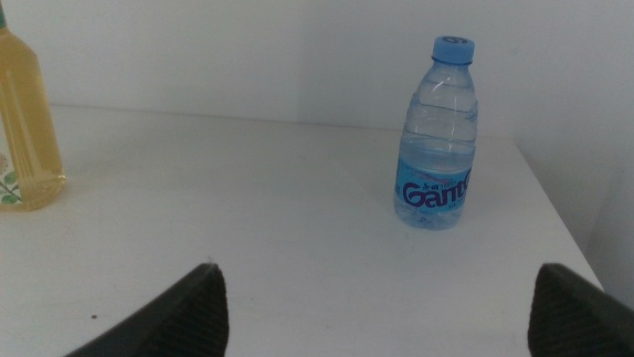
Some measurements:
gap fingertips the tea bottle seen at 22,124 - 39 cm.
